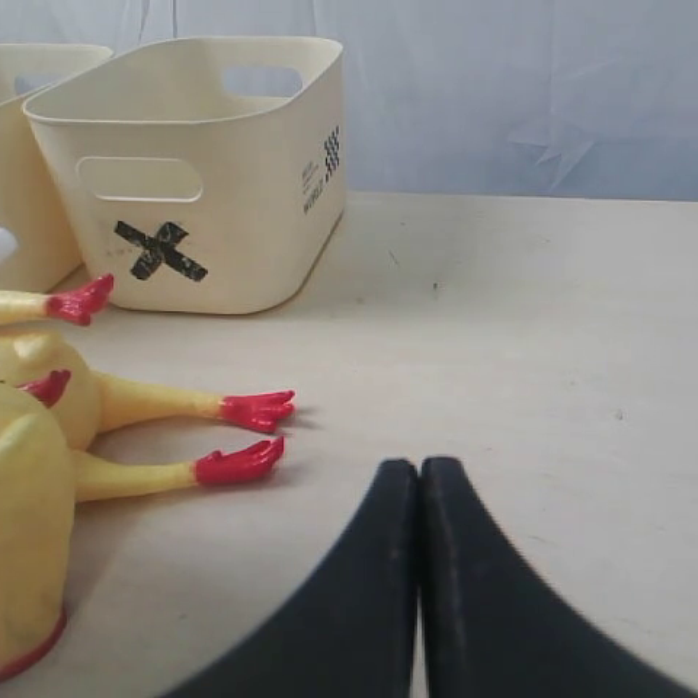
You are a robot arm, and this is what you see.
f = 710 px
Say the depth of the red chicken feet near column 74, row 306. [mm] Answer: The depth is 330 millimeters.
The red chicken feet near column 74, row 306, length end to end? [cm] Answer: It's about 3.0 centimeters long.
